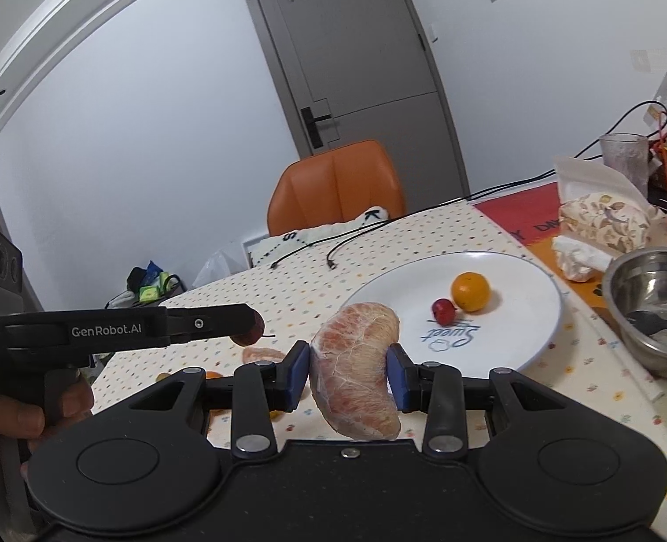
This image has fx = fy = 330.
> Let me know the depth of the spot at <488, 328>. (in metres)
Approximately 0.270m
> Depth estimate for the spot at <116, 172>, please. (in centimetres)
Approximately 171.1cm
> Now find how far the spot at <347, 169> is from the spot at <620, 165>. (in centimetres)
Approximately 81.5cm
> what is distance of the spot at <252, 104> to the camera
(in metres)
Approximately 1.613m
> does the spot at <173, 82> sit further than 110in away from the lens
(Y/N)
N
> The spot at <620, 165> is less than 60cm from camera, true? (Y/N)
Y
